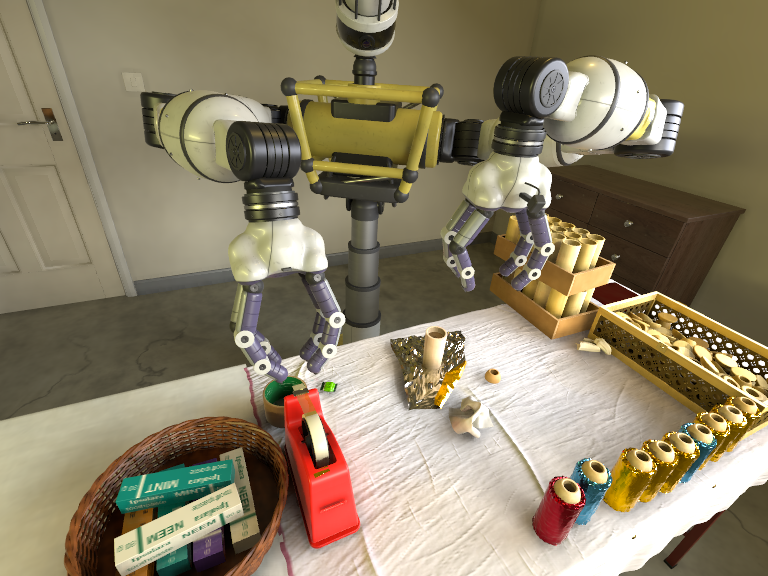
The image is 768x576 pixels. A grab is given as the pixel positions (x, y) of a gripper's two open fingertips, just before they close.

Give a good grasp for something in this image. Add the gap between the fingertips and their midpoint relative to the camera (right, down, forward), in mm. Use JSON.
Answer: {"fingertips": [[539, 484], [588, 518]], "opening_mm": 70, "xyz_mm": [257, 306, 549]}

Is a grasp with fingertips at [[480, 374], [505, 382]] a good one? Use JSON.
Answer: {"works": true}

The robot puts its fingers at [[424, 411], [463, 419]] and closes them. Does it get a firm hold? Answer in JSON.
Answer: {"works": false, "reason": "slips"}

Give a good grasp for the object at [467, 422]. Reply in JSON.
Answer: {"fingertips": [[455, 408], [484, 425]]}

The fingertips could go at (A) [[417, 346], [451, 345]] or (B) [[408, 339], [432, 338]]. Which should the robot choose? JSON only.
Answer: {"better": "A", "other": "misses"}

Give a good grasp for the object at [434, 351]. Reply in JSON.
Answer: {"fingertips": [[421, 348], [448, 346]]}

